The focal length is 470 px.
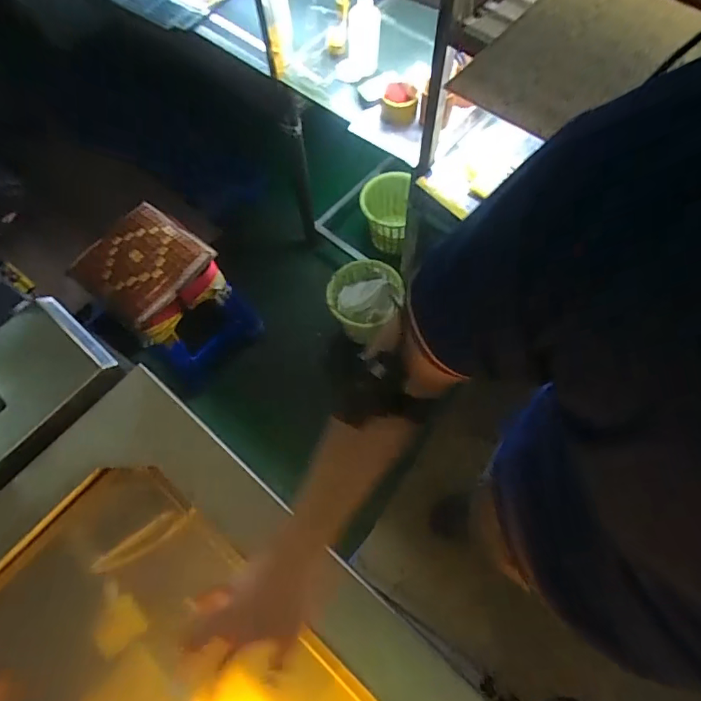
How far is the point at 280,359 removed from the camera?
175.7 centimetres

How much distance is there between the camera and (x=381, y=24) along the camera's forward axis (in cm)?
126.5

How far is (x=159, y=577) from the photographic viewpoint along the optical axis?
0.818m

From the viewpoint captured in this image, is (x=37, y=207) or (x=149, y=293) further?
(x=37, y=207)

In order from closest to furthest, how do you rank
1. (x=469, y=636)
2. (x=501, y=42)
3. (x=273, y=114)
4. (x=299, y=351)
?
(x=501, y=42), (x=469, y=636), (x=273, y=114), (x=299, y=351)

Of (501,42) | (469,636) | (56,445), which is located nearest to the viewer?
(56,445)

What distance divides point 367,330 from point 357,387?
37.7 cm

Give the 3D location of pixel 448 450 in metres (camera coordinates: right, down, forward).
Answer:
(0.267, 0.272, 1.280)

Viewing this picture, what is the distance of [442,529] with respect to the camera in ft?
4.197

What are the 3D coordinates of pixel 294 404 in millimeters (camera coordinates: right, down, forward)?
(-221, 211, 1840)

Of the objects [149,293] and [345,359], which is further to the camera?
[345,359]

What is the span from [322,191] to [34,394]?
1373 mm

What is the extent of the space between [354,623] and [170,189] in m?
1.827

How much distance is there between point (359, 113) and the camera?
3.994 ft

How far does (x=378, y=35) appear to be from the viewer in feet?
4.264

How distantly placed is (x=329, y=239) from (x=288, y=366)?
555 mm

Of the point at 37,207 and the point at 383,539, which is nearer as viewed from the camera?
the point at 383,539

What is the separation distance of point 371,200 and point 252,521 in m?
1.480

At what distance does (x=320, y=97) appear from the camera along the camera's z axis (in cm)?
123.9

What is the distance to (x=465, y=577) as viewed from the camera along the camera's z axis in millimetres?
1250

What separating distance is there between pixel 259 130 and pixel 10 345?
1.104 meters

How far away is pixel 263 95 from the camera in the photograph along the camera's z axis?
1.326m

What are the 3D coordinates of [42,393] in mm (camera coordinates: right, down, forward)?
(-405, 56, 615)
